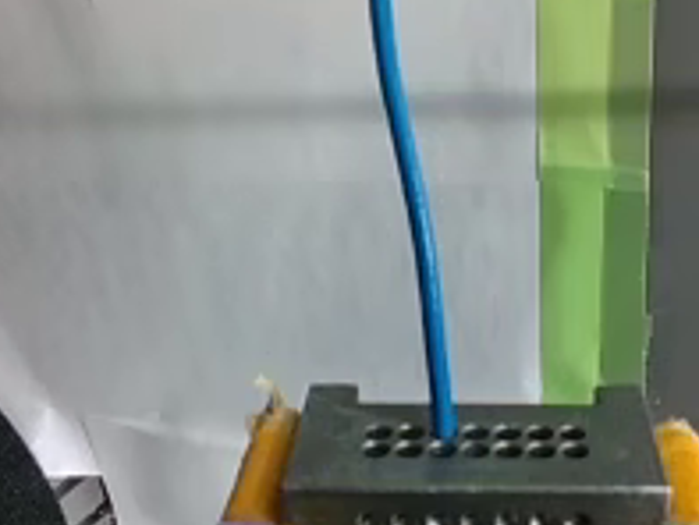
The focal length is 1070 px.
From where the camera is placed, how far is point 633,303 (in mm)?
385

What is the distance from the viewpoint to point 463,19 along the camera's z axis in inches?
14.77

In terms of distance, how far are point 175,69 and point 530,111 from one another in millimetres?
152

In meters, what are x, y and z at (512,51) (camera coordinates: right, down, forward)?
(0.057, -0.074, 0.370)

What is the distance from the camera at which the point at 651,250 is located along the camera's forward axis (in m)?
0.373

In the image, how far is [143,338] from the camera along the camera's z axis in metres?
0.533

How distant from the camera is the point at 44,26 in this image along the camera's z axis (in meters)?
0.466

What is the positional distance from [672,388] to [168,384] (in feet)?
0.851

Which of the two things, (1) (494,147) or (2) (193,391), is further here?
(2) (193,391)

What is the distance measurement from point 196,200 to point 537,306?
0.160m

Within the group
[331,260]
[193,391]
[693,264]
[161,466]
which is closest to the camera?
[693,264]

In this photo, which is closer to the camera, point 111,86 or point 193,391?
point 111,86

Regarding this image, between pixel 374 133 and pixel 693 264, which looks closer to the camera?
pixel 693 264

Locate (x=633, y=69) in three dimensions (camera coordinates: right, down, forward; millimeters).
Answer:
(95, -65, 352)

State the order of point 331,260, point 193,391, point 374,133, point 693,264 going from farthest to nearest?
point 193,391 > point 331,260 > point 374,133 > point 693,264

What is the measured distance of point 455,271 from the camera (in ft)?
1.371

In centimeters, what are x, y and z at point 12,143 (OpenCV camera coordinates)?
(-15.1, -5.3, 50.6)

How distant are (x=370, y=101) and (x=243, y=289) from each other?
0.120 meters

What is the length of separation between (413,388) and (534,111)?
14.1cm

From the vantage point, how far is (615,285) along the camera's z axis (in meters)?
0.385

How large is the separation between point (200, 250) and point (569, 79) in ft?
0.644

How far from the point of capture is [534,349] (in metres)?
0.413

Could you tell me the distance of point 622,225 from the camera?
375mm
